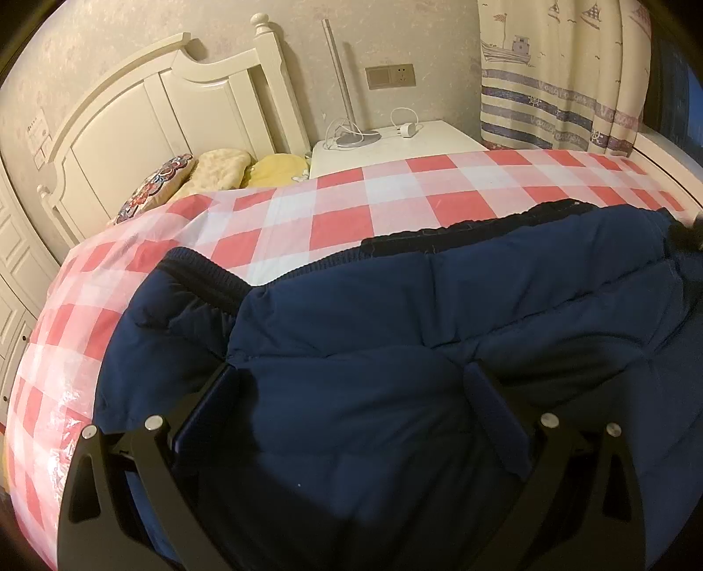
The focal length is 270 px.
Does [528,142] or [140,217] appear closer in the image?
[140,217]

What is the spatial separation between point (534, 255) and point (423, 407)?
92mm

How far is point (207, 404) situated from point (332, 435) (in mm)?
47

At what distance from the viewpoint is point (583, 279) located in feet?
0.33

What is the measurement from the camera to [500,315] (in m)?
0.11

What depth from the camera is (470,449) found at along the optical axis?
0.279ft

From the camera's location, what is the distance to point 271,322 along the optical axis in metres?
0.12

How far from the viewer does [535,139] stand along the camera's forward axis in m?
0.57

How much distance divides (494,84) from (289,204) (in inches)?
29.55

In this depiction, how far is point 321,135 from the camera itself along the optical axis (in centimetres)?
89.7

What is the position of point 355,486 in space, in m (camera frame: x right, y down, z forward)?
(0.002, 0.069, 0.076)

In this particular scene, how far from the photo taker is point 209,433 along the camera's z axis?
7.7 cm

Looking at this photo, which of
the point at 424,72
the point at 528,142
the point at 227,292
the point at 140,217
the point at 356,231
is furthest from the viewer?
the point at 424,72

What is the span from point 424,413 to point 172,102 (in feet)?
3.77

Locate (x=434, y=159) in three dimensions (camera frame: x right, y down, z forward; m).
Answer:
(0.108, -0.165, 0.305)

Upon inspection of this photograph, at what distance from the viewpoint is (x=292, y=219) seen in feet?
0.88

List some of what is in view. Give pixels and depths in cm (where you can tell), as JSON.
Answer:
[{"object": "headboard", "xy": [145, 118]}, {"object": "navy padded jacket", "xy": [439, 342], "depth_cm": 11.5}, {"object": "ribbed cuff", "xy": [202, 274]}, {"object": "bed", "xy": [395, 202], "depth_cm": 25.2}]

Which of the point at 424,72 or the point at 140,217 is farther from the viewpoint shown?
the point at 424,72
